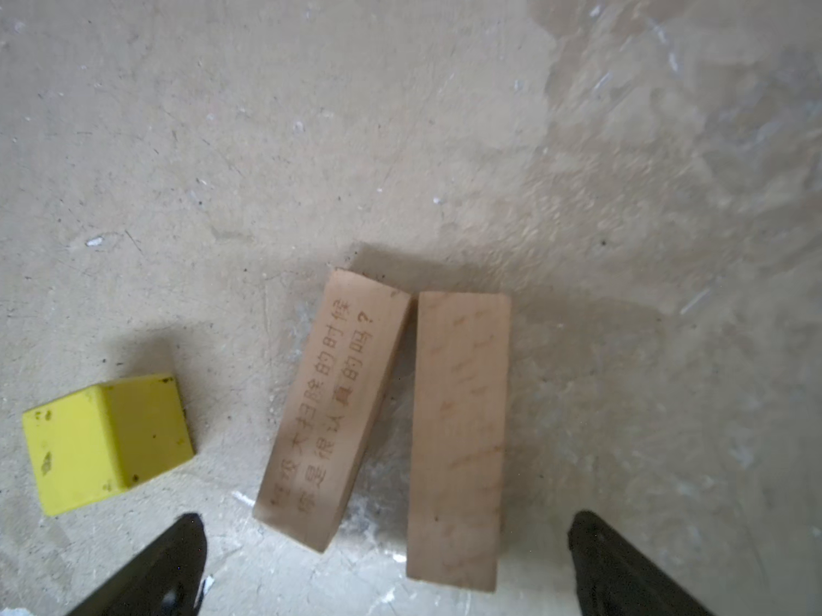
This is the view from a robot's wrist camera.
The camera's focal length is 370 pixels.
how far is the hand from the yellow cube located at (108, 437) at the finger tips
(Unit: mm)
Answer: 79 mm
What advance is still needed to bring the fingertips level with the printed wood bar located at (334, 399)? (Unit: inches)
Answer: 1.0 in
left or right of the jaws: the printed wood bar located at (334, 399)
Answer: Left
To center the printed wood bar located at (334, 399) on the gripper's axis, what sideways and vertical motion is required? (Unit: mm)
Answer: 13 mm left / 22 mm up
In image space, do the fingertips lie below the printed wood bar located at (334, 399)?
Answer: Yes
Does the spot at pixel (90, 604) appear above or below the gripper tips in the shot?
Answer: Below
